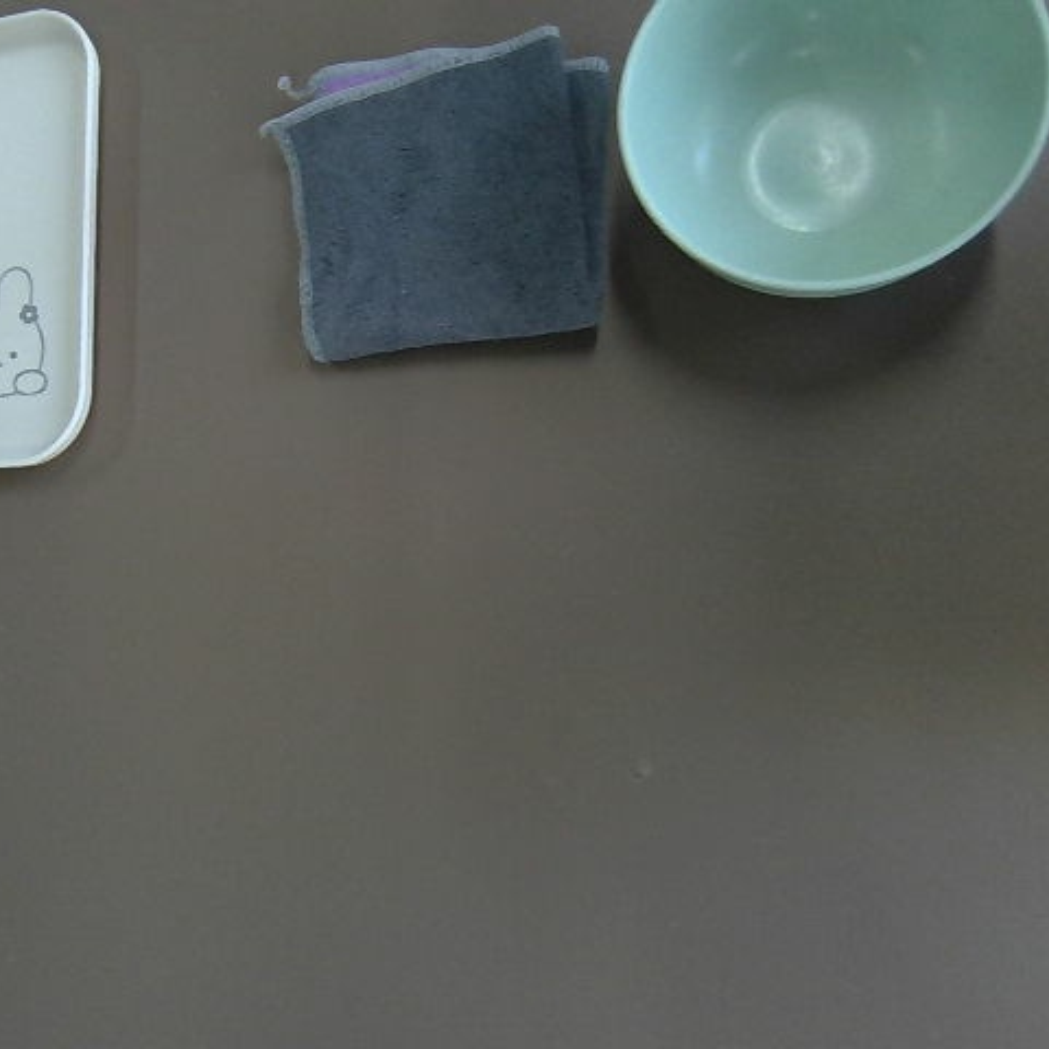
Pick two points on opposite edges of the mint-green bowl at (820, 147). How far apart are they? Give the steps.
Actual span ≈ 12.7 cm
Edges: (621, 148), (1041, 148)
Apparent span = 1041 - 621 = 420 px
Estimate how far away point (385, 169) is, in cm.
42.2
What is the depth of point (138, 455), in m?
0.45
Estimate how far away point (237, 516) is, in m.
0.44
